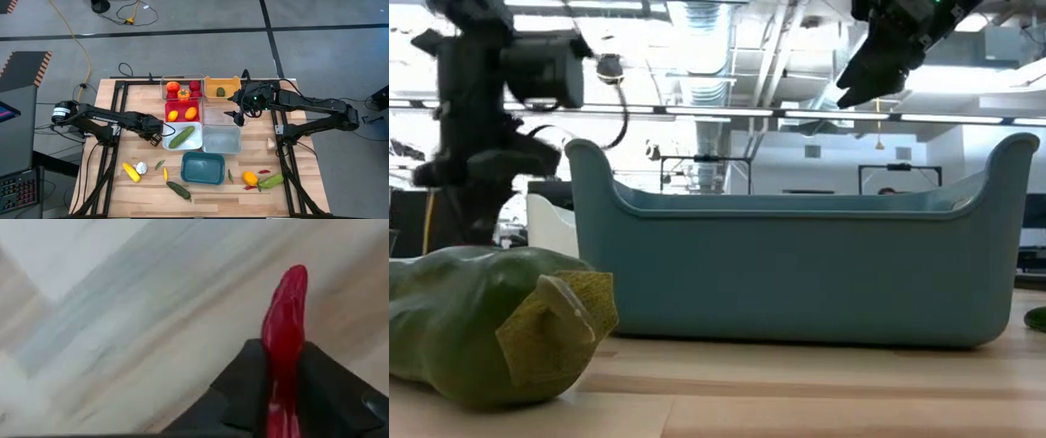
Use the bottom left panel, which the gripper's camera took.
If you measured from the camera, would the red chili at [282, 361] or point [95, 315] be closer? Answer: In the comparison between the red chili at [282, 361] and point [95, 315], the closer to the camera is the red chili at [282, 361].
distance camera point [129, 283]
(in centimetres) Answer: Relative to the camera, point [129, 283] sits at a depth of 14.1 cm.
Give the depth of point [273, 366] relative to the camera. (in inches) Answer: Point [273, 366] has a depth from the camera of 4.0 in.
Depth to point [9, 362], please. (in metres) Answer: The camera is separated from point [9, 362] by 0.159 m.
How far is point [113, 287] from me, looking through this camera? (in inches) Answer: Seen from the camera, point [113, 287] lies at a depth of 5.6 in.
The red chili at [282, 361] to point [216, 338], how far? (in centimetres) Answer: The vector from the red chili at [282, 361] to point [216, 338] has a length of 4.3 cm.
